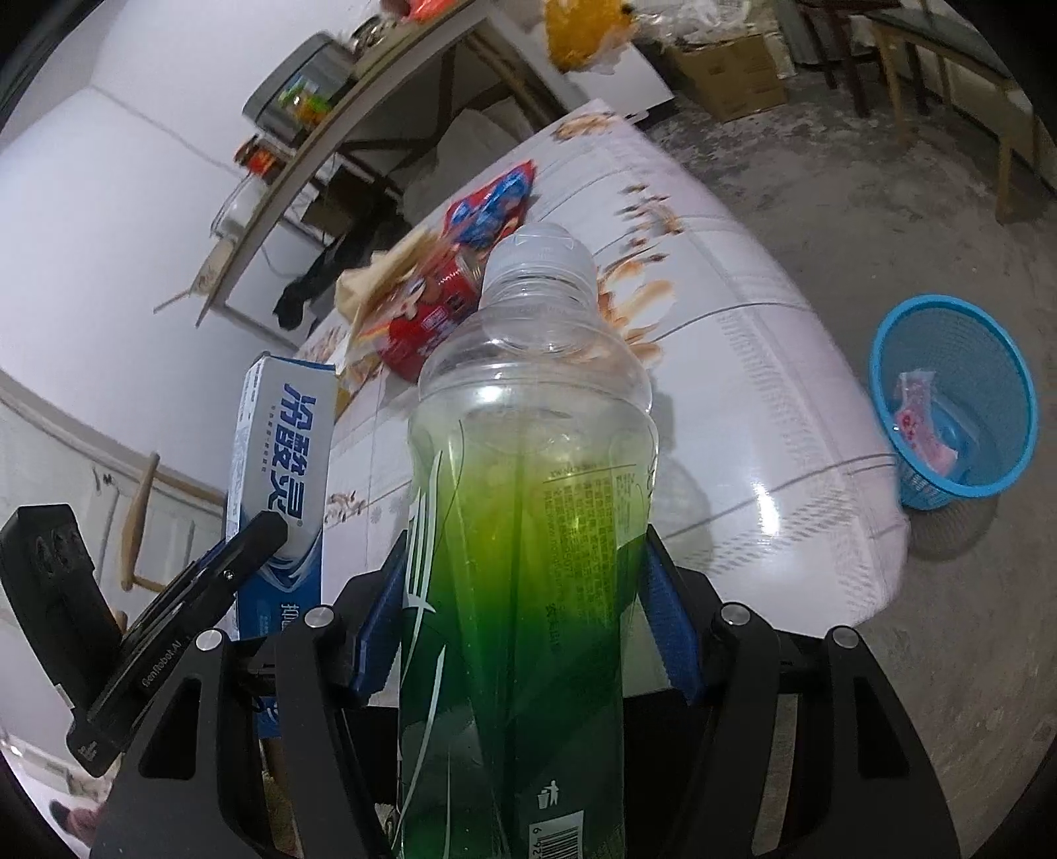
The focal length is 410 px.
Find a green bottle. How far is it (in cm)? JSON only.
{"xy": [528, 528], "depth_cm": 8.9}
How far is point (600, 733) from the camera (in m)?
0.075
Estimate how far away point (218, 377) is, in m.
1.272
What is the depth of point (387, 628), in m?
0.083
